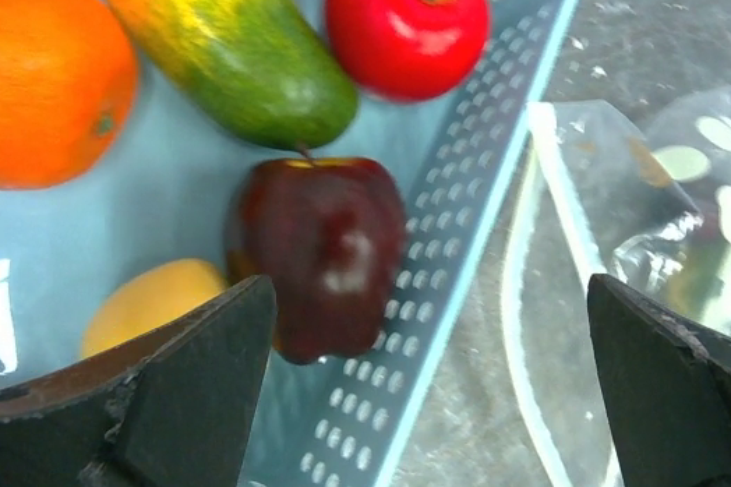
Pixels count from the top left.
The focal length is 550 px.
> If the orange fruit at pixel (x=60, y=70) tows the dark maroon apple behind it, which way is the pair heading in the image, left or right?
Left.
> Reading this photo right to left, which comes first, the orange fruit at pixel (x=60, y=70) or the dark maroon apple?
The dark maroon apple.
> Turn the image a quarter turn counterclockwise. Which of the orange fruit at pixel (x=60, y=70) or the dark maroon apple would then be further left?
The orange fruit.
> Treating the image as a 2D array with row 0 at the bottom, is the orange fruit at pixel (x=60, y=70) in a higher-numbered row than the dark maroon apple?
Yes.
